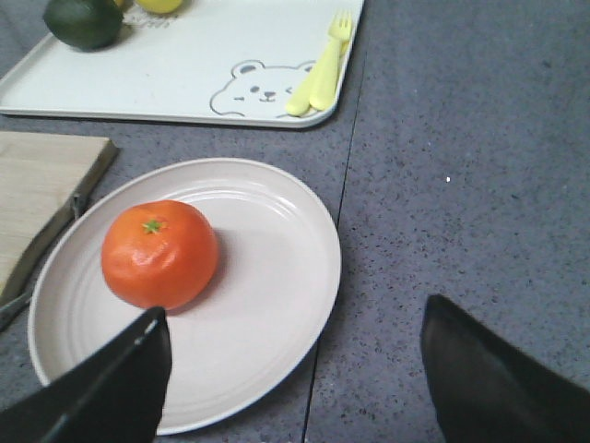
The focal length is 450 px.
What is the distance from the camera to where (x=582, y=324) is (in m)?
0.264

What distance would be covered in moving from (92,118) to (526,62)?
0.421 m

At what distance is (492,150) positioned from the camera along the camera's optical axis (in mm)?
360

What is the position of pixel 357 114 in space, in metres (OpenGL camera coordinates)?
(0.059, 0.086, -0.410)

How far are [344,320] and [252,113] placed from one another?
0.225 metres

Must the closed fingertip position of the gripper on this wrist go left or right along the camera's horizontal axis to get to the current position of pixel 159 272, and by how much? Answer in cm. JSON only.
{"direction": "left", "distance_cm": 8.1}

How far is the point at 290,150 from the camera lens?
39.1 cm

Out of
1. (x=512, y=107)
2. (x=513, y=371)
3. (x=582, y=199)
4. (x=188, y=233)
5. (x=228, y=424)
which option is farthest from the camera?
(x=512, y=107)

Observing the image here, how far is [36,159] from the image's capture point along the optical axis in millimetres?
401

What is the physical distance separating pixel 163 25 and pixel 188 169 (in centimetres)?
28.9

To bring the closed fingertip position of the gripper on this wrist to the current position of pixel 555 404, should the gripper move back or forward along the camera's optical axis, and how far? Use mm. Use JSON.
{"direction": "back", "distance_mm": 49}

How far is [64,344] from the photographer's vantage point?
285 mm

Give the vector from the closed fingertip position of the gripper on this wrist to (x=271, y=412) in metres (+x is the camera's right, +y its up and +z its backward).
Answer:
(-0.014, -0.080, -0.139)

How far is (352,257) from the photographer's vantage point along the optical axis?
0.314 m

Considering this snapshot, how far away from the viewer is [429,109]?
1.319 feet

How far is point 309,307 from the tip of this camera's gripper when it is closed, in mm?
165

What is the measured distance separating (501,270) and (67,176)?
0.340 m

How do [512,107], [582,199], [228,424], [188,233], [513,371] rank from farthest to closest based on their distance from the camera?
[512,107] → [582,199] → [188,233] → [228,424] → [513,371]

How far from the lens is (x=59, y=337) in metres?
0.287

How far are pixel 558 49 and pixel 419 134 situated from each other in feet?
0.581

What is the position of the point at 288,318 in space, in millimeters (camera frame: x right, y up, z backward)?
(-2, -67, -283)

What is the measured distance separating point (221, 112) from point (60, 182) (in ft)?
0.502

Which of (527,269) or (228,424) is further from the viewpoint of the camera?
(527,269)

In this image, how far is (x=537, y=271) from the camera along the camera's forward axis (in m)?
0.288

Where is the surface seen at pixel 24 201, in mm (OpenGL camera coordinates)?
(-215, 7, -368)

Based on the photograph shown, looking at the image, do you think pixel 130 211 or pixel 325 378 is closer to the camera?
pixel 325 378
